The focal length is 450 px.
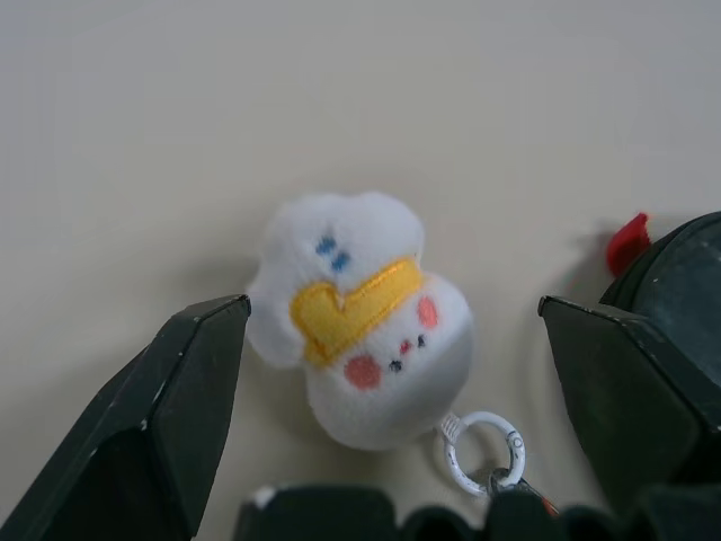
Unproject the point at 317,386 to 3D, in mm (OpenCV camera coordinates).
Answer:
(-11, 28, 111)

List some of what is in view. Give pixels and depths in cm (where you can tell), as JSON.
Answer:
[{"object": "small white plush charm", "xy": [361, 321], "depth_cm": 10.7}, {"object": "white ring", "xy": [484, 452]}]

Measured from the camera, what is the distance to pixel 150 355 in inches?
2.68

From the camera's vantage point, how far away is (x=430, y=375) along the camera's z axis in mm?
108

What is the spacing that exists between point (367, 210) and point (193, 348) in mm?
60

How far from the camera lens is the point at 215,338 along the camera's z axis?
0.263 feet

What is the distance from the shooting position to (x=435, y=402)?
11.0cm

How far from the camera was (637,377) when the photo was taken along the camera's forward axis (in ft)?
0.227

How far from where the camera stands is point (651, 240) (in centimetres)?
15.8

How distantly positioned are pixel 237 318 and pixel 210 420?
2.5 centimetres

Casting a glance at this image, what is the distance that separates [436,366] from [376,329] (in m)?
0.017

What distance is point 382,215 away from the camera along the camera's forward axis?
0.377ft

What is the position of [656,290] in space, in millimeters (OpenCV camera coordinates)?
(85, 5, 127)

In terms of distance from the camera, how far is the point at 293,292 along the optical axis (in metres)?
0.110

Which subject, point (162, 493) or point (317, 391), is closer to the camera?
point (162, 493)

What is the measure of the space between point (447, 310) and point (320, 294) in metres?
0.032

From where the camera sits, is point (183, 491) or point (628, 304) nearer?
point (183, 491)

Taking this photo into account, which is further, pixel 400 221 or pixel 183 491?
pixel 400 221
